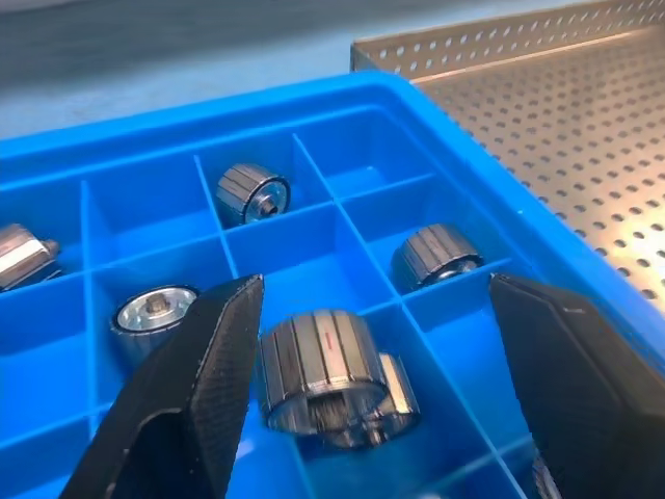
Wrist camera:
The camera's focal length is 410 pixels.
Point [233, 336] sits 80 millimetres from the camera.
Point [135, 90] sits 310 millimetres from the camera.
Point [378, 198] sits 187 millimetres from the camera.
Point [508, 77] sits 334 millimetres from the camera.
